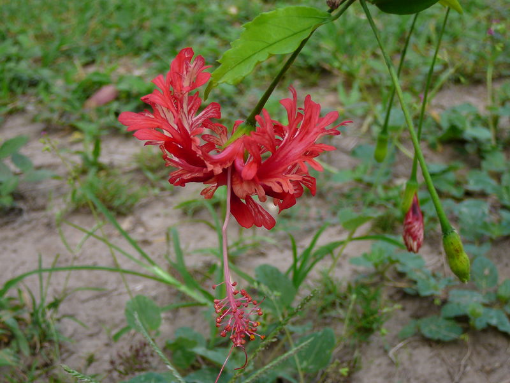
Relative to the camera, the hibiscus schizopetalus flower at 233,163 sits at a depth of 22.3 cm.
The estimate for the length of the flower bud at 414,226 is 2.0 cm.
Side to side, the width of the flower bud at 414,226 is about 0.6 cm.
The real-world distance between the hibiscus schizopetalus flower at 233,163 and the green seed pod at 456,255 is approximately 7.3 cm.
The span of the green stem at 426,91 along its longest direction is 6.0 cm.
